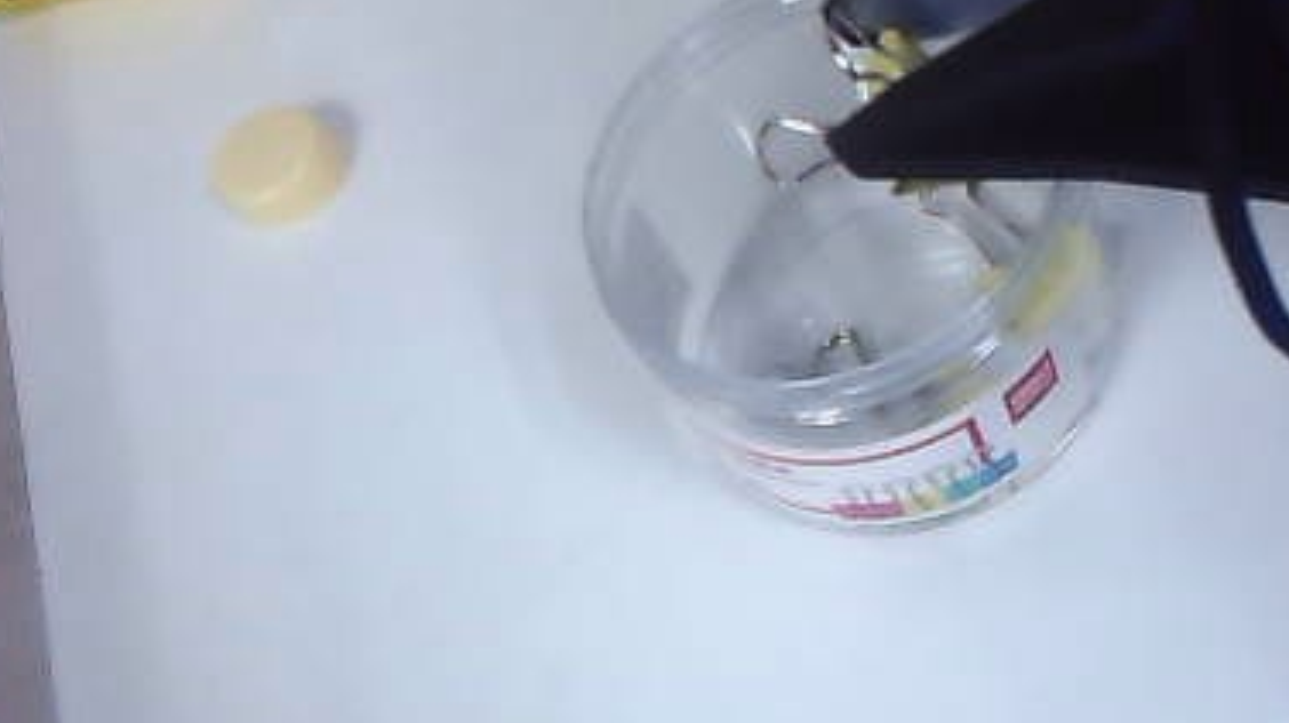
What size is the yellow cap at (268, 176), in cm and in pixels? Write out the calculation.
Real size ≈ 3.4 cm
Opposite edges: (234, 210), (324, 121)
Size in pixels = sqrt((324 - 234)^2 + (210 - 121)^2) = 127 px
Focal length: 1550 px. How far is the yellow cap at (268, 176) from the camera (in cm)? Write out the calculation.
Distance = focal length * real size / size in pixels = 1550 * 3.4 / 127 = 41.5 cm
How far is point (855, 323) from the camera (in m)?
0.36
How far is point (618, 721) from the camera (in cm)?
33.8
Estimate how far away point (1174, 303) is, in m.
0.34
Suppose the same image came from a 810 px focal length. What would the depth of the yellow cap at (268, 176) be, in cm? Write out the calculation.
Distance = focal length * real size / size in pixels = 810 * 3.4 / 127 = 21.7 cm
